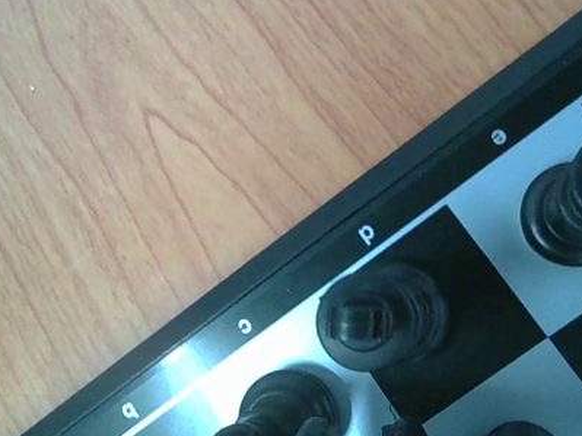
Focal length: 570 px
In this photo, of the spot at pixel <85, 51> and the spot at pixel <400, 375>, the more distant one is the spot at pixel <85, 51>.
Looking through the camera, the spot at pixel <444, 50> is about 5 inches away.
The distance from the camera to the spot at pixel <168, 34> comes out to 6 inches.
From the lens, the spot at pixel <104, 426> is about 5 inches away.
